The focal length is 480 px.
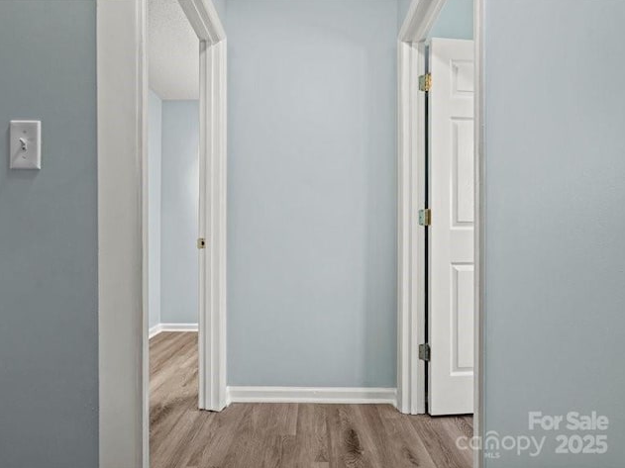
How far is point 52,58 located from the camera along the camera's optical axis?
1182mm

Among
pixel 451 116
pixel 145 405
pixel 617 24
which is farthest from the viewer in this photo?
pixel 451 116

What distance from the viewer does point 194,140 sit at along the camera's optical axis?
5020 millimetres

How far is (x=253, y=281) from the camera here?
108 inches

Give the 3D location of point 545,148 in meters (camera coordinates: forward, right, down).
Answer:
(1.20, 0.59, -0.21)

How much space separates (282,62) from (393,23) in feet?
2.22

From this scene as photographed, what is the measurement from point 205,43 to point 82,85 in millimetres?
1534

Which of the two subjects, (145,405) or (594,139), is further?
(145,405)

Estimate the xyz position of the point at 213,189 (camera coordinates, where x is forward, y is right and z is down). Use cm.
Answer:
(258, -53, -24)

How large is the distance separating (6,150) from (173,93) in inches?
153

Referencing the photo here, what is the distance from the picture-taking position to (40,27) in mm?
1179

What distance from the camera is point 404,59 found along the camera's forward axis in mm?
2599

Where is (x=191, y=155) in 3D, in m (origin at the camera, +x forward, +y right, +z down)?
(5.02, -1.27, -0.82)

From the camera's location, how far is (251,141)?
2.72m

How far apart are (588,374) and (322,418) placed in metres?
1.65

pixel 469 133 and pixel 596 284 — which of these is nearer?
pixel 596 284

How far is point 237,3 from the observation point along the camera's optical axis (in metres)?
2.73

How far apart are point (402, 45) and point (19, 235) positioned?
213cm

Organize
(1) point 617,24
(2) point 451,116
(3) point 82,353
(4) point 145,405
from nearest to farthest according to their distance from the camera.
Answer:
(1) point 617,24
(3) point 82,353
(4) point 145,405
(2) point 451,116

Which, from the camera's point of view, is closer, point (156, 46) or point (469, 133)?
point (469, 133)

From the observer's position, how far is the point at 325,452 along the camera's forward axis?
2073mm

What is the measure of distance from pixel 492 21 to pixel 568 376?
1003 mm

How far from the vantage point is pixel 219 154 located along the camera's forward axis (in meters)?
2.59
